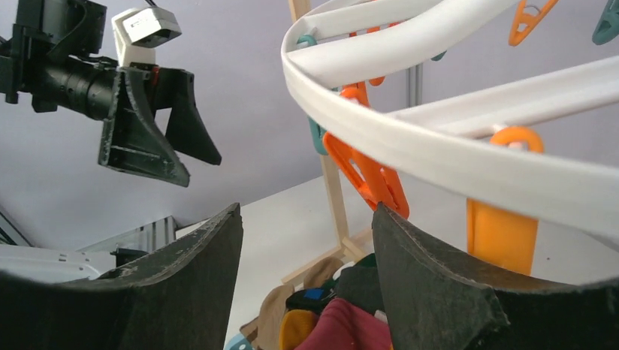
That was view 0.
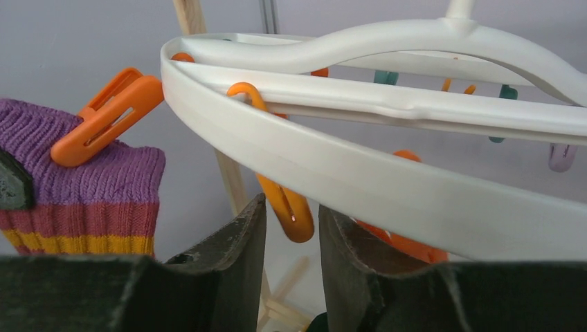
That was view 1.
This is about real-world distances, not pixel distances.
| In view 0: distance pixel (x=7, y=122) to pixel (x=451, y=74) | 938 millimetres. |
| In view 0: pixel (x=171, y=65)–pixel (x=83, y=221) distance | 422 millimetres. |
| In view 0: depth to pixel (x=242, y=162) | 825 millimetres. |
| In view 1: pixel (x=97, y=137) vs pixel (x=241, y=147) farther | Pixel (x=97, y=137). |
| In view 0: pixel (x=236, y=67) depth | 716 millimetres. |
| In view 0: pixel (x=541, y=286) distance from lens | 61 millimetres. |
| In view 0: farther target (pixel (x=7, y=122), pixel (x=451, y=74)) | Pixel (x=451, y=74). |
